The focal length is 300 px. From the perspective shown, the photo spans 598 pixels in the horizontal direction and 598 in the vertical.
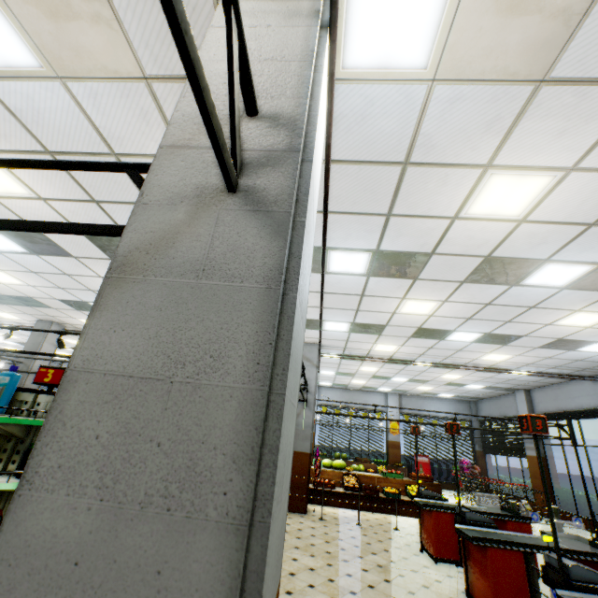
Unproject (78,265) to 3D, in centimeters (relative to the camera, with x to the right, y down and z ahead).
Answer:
(-498, -75, 677)

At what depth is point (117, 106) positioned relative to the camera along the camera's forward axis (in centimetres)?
315

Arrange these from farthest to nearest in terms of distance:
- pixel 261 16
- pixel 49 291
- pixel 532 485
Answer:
pixel 532 485
pixel 49 291
pixel 261 16

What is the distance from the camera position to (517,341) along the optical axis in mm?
8289

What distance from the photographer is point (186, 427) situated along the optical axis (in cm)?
81

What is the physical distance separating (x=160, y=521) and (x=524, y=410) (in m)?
17.4

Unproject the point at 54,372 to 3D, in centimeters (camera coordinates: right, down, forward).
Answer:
(-296, 89, 363)

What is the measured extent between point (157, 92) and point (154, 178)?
2.51 metres

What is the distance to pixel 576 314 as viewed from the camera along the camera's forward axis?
6.42 m

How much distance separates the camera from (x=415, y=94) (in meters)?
2.74

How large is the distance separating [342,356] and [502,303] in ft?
21.2

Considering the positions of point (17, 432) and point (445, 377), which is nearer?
point (17, 432)

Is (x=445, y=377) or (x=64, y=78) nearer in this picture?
(x=64, y=78)

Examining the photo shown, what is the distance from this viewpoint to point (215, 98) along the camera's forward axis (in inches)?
54.6

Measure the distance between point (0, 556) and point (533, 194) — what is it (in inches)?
196

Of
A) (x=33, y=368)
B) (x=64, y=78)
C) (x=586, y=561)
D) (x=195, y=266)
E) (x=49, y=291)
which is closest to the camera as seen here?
(x=195, y=266)

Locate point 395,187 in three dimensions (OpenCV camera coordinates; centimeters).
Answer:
(121, -140, 375)

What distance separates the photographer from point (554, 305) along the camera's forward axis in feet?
20.1

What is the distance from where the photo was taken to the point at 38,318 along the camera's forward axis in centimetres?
1127

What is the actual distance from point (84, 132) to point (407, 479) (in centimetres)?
1284

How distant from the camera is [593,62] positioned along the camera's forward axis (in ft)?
7.81

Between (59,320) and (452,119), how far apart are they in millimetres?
13620

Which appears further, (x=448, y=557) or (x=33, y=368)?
(x=33, y=368)
